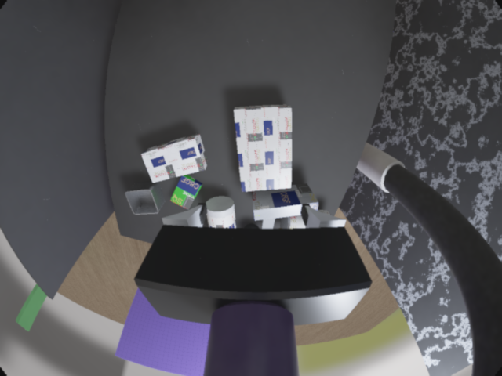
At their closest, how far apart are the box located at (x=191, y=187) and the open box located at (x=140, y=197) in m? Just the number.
0.020
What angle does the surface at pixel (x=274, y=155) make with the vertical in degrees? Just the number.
90
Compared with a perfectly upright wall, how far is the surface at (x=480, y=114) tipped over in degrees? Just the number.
0
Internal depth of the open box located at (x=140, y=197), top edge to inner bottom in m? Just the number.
0.043
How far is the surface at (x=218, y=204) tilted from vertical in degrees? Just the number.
0
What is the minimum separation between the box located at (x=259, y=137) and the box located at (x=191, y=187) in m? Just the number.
0.086
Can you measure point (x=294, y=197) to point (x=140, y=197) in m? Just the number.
0.364
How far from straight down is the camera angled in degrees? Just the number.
28
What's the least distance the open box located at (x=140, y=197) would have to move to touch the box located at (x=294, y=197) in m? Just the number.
0.209
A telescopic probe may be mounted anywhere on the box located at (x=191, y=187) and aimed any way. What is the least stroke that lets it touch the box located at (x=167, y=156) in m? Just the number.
0.009
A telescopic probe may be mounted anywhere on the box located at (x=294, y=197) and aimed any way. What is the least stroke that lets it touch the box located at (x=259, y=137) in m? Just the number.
0.020
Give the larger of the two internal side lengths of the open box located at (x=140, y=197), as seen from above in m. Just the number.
0.069
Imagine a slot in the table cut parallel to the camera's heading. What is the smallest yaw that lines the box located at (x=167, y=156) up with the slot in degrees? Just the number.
82
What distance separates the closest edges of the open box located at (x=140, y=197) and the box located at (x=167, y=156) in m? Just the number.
0.016
